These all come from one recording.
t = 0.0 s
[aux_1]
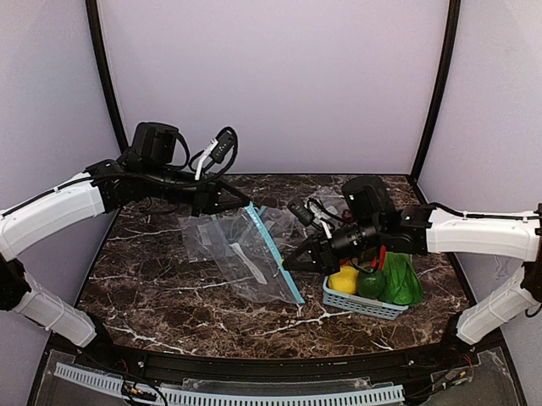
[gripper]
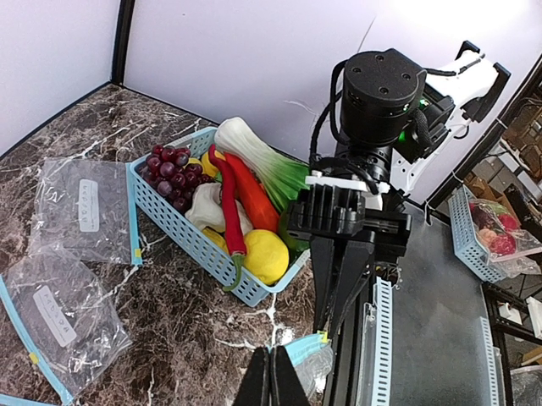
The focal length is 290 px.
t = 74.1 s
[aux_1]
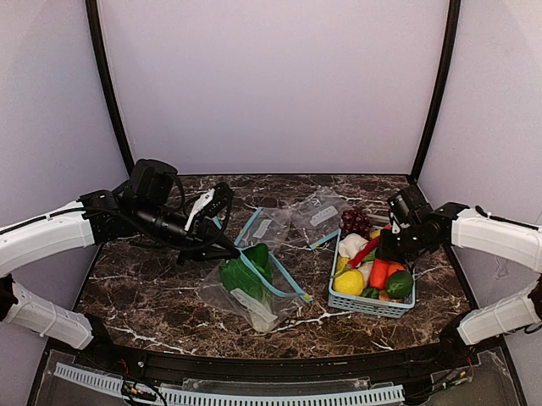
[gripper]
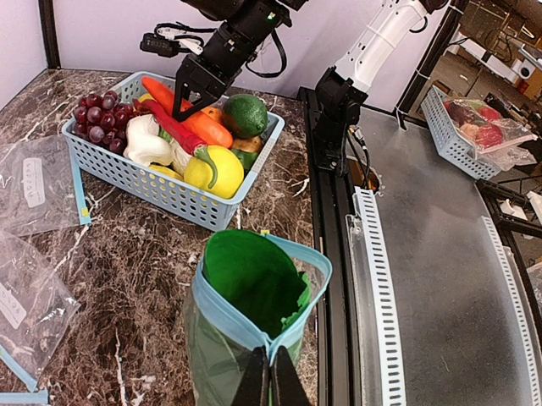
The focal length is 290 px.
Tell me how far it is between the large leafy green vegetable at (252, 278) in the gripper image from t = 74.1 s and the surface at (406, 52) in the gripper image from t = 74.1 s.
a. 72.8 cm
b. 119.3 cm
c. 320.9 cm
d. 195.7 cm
a.

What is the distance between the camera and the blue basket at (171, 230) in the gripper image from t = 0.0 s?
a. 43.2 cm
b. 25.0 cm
a.

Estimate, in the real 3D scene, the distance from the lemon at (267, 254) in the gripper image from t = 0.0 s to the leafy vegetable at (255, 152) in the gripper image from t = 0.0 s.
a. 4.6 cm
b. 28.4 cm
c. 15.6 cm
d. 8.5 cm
c.

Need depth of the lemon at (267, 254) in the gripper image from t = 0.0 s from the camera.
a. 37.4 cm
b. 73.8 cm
a.

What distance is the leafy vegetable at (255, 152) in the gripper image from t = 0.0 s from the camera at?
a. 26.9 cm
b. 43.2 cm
b.

